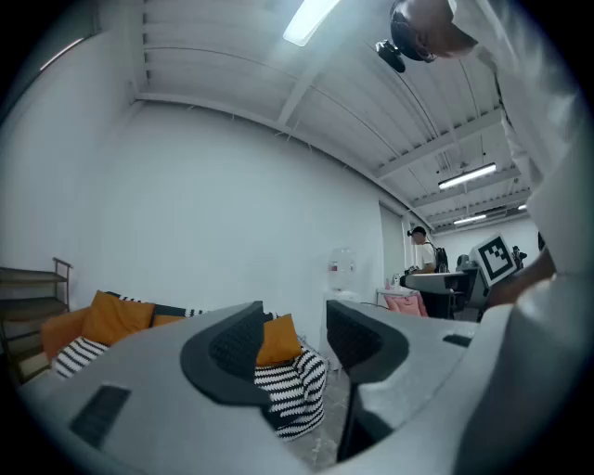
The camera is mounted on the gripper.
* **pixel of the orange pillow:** column 277, row 339
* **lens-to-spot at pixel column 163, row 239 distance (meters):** 0.90
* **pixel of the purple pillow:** purple pillow not visible
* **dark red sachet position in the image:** not in view
